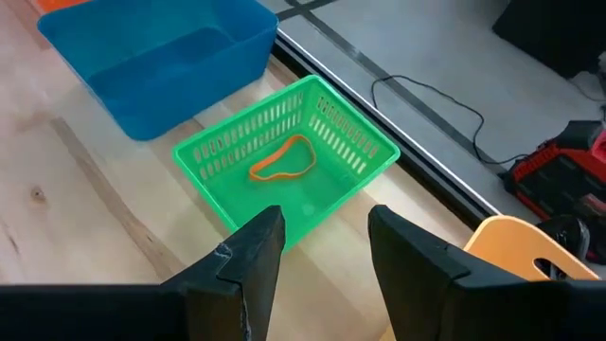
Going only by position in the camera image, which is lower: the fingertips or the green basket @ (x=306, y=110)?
The fingertips.
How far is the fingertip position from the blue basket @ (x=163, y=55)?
About 33 cm.
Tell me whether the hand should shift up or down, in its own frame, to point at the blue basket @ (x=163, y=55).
Up.
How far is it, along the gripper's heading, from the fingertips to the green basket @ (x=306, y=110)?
About 22 cm.
